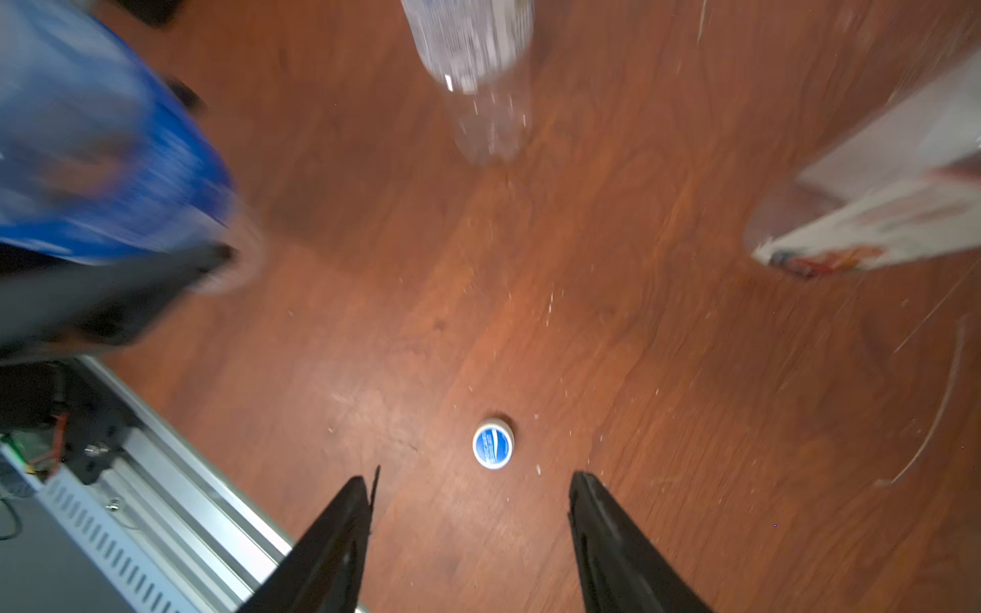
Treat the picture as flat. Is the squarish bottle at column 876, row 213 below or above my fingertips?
above
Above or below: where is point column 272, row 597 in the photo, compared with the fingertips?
below
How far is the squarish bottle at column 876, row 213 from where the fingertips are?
~8.4 in
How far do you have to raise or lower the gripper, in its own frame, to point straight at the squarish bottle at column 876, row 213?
up by 2.0 in
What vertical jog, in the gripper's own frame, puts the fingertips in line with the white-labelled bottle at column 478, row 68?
up by 4.3 in
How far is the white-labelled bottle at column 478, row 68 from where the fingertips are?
~7.4 in
